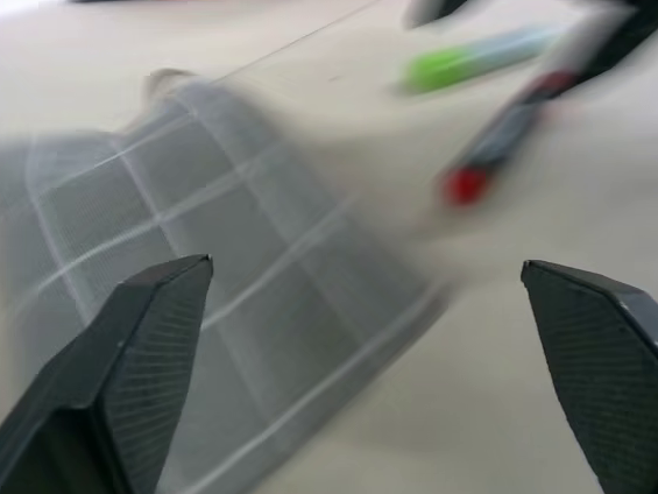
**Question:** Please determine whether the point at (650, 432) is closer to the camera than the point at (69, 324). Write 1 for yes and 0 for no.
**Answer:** 1

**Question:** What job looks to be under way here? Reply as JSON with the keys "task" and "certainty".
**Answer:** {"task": "possibly putting pen-like items into a soft pouch", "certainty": "low"}

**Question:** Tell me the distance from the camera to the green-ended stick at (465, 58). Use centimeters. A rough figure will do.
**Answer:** 29 centimetres.

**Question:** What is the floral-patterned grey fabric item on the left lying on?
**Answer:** A pale surface, but its pattern is checked, not floral.

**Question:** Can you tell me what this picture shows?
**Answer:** A blurry close view of a pale surface with a grey checked fabric item, a pen-like object with a green end, and another dark one with a red end near a dark shape at the top right, framed by two black ridged gripper fingers.

